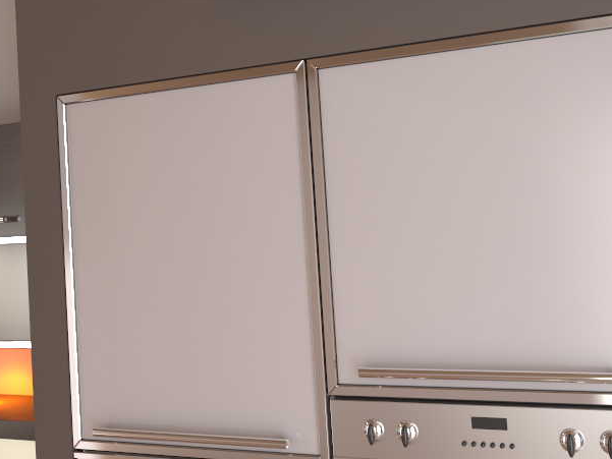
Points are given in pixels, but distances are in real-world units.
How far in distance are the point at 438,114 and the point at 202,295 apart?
0.59m

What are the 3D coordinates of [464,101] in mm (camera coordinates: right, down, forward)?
(277, -225, 1582)

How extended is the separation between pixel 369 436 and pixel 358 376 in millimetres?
106

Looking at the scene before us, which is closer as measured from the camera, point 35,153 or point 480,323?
point 480,323

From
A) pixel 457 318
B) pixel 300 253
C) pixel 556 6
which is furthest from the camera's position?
pixel 300 253

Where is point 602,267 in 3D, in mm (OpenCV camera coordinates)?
(481, 60, 1503)

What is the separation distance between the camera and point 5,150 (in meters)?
2.37

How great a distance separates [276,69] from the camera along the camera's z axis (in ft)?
5.65

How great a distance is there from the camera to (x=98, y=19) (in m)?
1.88

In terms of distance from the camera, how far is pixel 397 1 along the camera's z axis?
1615 millimetres

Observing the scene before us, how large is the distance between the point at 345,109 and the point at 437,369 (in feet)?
1.63

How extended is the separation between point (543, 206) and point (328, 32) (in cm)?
50

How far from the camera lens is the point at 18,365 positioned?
2.78m

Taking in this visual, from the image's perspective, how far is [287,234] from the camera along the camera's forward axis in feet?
5.68

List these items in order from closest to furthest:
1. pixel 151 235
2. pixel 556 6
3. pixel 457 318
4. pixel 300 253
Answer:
pixel 556 6 → pixel 457 318 → pixel 300 253 → pixel 151 235

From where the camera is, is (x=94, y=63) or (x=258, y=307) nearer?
(x=258, y=307)

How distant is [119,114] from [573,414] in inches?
41.5

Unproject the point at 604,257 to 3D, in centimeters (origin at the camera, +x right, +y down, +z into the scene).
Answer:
(48, 5, 150)

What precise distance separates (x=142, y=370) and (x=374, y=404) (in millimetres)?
511

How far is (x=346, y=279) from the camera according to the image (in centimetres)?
169

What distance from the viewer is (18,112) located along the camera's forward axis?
2745mm

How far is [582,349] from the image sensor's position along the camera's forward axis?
1.52m

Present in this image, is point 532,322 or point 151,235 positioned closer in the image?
point 532,322
